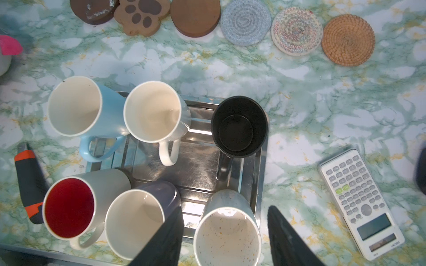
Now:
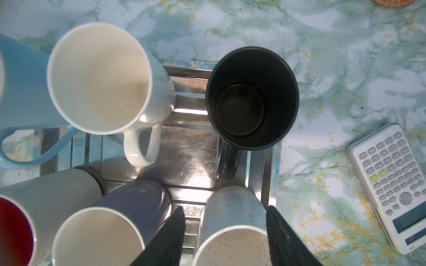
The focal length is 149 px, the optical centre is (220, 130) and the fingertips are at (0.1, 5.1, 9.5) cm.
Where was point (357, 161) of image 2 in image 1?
[325, 177]
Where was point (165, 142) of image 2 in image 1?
[180, 153]
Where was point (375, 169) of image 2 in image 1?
[339, 183]
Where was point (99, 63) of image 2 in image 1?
[148, 99]
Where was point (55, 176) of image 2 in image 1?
[102, 172]
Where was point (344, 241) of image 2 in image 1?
[319, 246]
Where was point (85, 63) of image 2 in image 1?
[142, 100]
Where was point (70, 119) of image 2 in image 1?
[132, 133]
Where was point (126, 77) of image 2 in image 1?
[161, 107]
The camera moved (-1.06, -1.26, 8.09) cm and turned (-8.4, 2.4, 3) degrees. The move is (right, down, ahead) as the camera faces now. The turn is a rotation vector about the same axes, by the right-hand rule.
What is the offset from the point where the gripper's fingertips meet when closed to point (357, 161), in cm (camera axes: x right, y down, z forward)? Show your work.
Same point in image 1: (325, 177)
Lens distortion: small
Without the rotation = (325, 177) rotated by (8.4, -2.4, -3) degrees = (314, 148)
Shift in x = 314 - 357 = -43 px
Pixels from centre = 314 - 220 = 94 px
Depth = (focal length × move right - pixels from centre × move ahead) / shift = (149 × (-1.06) - 94 × 8.09) / (-43) = (-157.94 - 760.46) / (-43) = -918.4 / (-43) = 21.4 cm
Right of the camera ≈ 19.6 cm
Down from the camera ≈ 4.3 cm
Offset = (right, down, depth) - fingertips = (19.6, 4.3, 21.4) - (0.1, 5.1, 9.5) = (19.5, -0.8, 11.9) cm
Between the fingers? no
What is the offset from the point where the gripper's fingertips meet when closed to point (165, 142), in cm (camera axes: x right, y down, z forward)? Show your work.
Same point in image 1: (180, 153)
Lens distortion: small
Without the rotation = (180, 153) rotated by (8.4, -2.4, -3) degrees = (174, 133)
Shift in x = 174 - 165 = 9 px, too small to triangulate
Depth ≈ 22.2 cm
Right of the camera = (x - centre x) × depth / focal length = (165 - 220) × 22.2 / 149 = -8.2 cm
Down from the camera = (y - centre y) × depth / focal length = (142 - 130) × 22.2 / 149 = 1.8 cm
Offset = (right, down, depth) - fingertips = (-8.2, 1.8, 22.2) - (0.1, 5.1, 9.5) = (-8.3, -3.3, 12.7) cm
Between the fingers? no
